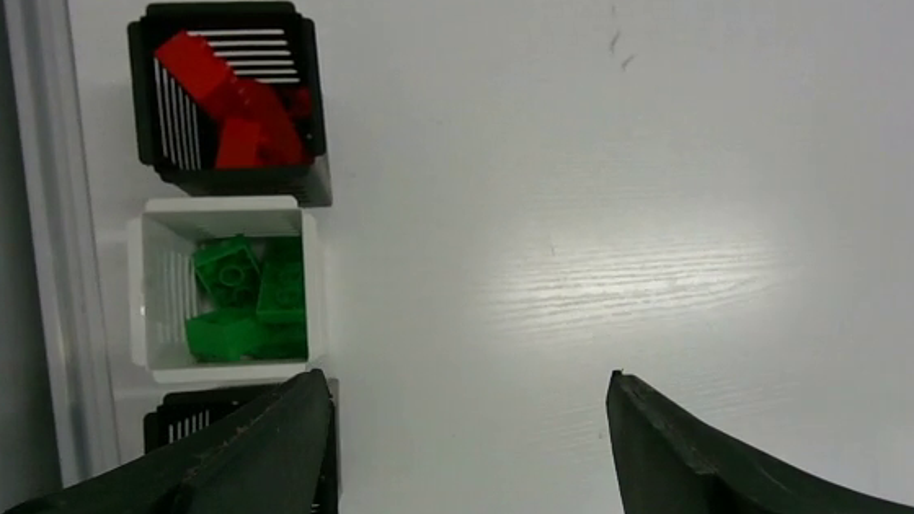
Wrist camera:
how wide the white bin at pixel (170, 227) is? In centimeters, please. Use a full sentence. The real width of the white bin at pixel (170, 227) is roughly 8.6 cm.
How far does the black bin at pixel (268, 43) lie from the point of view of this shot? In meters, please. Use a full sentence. The depth of the black bin at pixel (268, 43) is 0.330 m.
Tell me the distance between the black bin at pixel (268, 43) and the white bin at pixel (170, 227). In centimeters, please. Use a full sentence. The distance separating the black bin at pixel (268, 43) and the white bin at pixel (170, 227) is roughly 10.8 cm.
